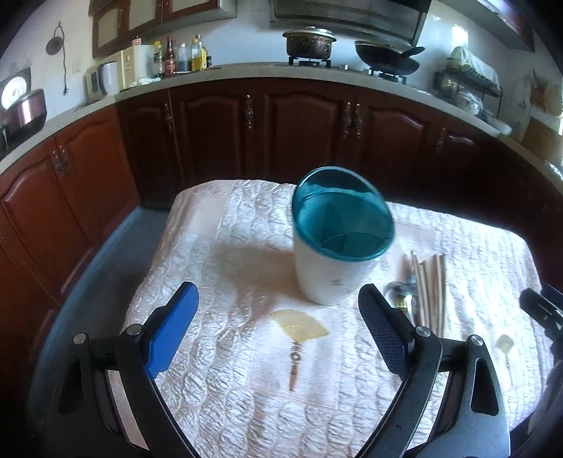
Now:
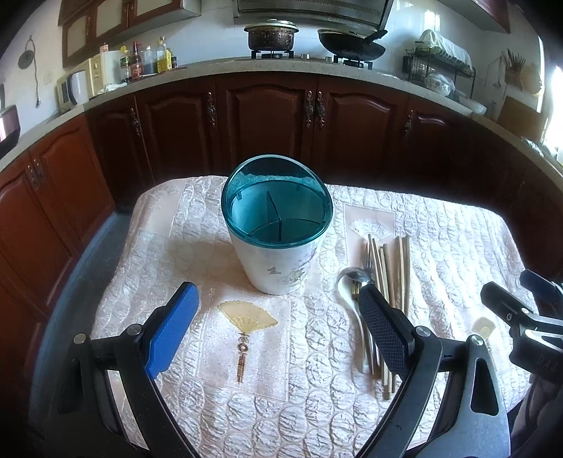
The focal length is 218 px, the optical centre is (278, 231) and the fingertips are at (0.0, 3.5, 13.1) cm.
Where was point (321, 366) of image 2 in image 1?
[368, 375]
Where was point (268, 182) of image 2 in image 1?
[331, 193]
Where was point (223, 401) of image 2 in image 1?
[274, 410]
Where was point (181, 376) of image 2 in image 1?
[229, 385]
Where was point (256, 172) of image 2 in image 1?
[321, 183]
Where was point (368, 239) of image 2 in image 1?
[411, 255]
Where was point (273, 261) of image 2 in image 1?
[341, 273]
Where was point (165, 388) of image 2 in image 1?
[210, 398]
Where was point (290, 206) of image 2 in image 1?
[352, 220]
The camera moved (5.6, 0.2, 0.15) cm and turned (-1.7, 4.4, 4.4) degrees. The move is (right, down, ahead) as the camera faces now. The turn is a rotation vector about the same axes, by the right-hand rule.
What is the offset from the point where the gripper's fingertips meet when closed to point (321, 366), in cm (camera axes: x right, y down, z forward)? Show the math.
Match in image 1: (368, 375)
Lens distortion: too large to triangulate
Estimated depth ≈ 21.4 cm
Right of the camera ≈ 5.0 cm
Down from the camera ≈ 15.7 cm
Offset = (right, down, depth) − fingertips = (5.0, 15.7, 21.4) − (0.0, 3.5, 13.1) = (5.0, 12.2, 8.3) cm
Is that point where the fingertips would close? no
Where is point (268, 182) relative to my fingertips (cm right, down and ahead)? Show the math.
Match in image 1: (331, 193)
Lens distortion: small
Without the rotation = (331, 193) rotated by (1.7, -4.4, -4.4) degrees = (311, 184)
Disparity in x = 311 − 268 = 43 px
Pixels from centre = 311 − 278 = 33 px
Depth = (focal length × move right − pixels from centre × move ahead) / disparity = (218 × 5.6 − 33 × 0.15) / 43 = (1220.8 − 4.95) / 43 = 1215.85 / 43 = 28.3 cm
Right of the camera = (x − centre x) × depth / focal length = (268 − 278) × 28.3 / 218 = -1.3 cm
Down from the camera = (y − centre y) × depth / focal length = (182 − 231) × 28.3 / 218 = -6.4 cm
Offset = (right, down, depth) − fingertips = (-1.3, -6.4, 28.3) − (0.0, 3.5, 13.1) = (-1.3, -9.9, 15.2) cm
Is that point where the fingertips would close? no
